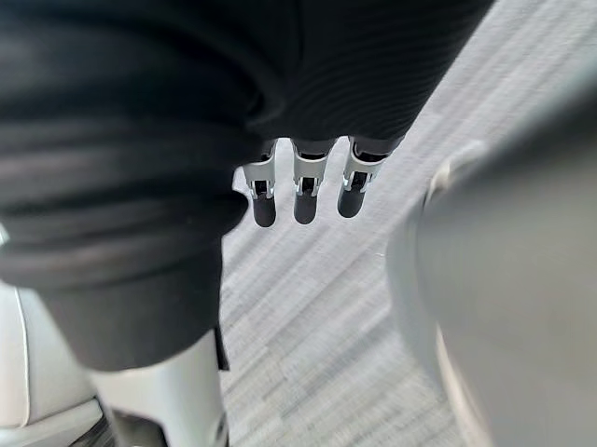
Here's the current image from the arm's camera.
When the point at 51,349 and the point at 345,424 are compared by distance to the camera, the closer is the point at 345,424.
In camera coordinates, the point at 454,93 has a depth of 20.9 inches.
The direct distance between the point at 540,35 and the point at 47,135 works out to 28.0 inches.
The depth of the point at 540,35 exceeds that of the point at 332,126 by 15.6 inches.
Of the point at 47,135 and the point at 28,347, the more distant from the viewpoint is the point at 28,347.
